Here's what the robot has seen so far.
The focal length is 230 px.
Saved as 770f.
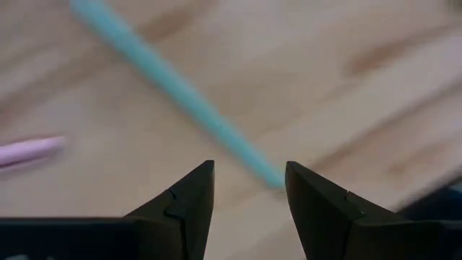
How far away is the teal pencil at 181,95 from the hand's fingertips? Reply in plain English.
Straight-line range from the fingertips to the teal pencil at 181,95: 0.063 m.
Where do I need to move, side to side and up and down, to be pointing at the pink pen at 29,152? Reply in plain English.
Lining up the fingers on the pink pen at 29,152 means moving them 0.121 m left and 0.001 m up.
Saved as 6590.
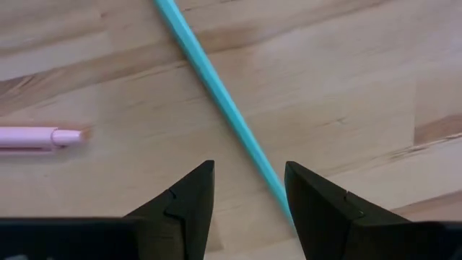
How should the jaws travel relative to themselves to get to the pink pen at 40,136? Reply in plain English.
Seen from the gripper's frame, the fingertips reach the pink pen at 40,136 by moving 0.096 m left, 0.018 m up and 0.000 m back.
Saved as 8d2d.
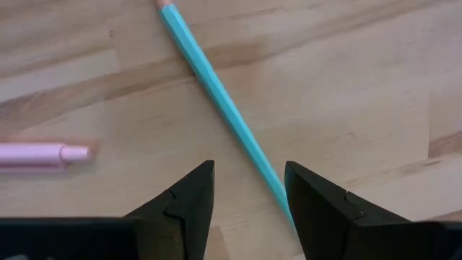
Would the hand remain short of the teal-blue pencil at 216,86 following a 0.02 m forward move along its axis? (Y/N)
N
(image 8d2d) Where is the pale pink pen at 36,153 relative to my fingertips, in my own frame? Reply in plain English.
Using the gripper's own axes, the move from the fingertips to the pale pink pen at 36,153 is 0.098 m left, 0.011 m up and 0.003 m back.
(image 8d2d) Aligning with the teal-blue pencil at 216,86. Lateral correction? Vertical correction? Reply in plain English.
Lining the jaws up with the teal-blue pencil at 216,86 requires a translation of 0.017 m left and 0.039 m up.
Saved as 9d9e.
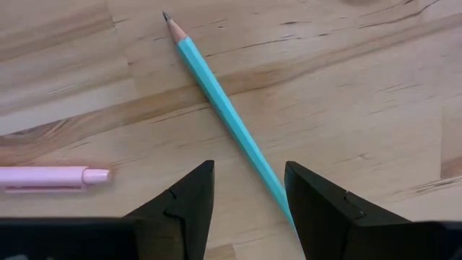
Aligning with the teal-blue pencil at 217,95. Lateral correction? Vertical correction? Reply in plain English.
The end effector points straight at the teal-blue pencil at 217,95 after shifting 0.017 m left and 0.035 m up.
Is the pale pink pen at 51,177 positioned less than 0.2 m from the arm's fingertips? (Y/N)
Y
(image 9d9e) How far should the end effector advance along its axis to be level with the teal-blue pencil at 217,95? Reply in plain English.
For the fingertips to be even with the teal-blue pencil at 217,95, the arm must advance 0.008 m.
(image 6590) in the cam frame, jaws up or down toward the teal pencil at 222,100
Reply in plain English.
Pointing the TCP at the teal pencil at 222,100 means moving it in the image up.
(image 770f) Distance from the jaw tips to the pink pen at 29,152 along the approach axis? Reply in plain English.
The fingertips would draw even with the pink pen at 29,152 after a forward move of 0.018 m.
